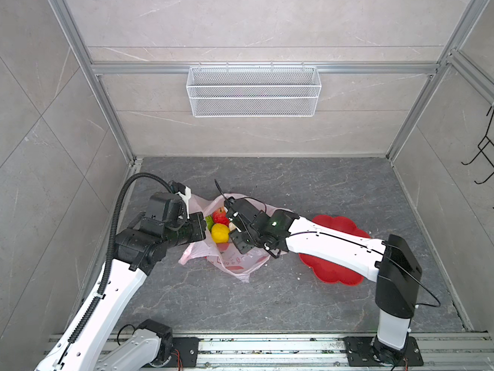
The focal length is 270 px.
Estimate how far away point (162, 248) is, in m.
0.516
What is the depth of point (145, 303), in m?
0.839
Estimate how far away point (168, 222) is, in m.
0.550
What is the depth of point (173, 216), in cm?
55.5
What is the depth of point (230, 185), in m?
1.135
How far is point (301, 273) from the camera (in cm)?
89.7
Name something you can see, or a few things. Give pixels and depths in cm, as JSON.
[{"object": "aluminium base rail", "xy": [180, 356], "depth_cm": 74.3}]
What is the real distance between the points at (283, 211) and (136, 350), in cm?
42.1
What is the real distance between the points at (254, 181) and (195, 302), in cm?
51.4
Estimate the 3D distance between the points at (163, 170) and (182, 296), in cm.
55.1
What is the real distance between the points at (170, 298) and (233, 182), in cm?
49.9
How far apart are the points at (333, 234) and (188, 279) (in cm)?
55.0
